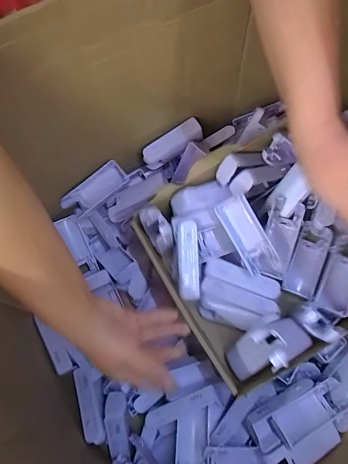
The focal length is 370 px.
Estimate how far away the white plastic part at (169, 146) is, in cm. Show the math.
Opposite edges: (144, 162), (200, 125)
Physical size ≈ 11.2 cm
Apparent size = sqrt((200 - 144)^2 + (162 - 125)^2) = 67 px
Depth = focal length * physical size / apparent size = 370 * 11.2 / 67 = 61.9 cm
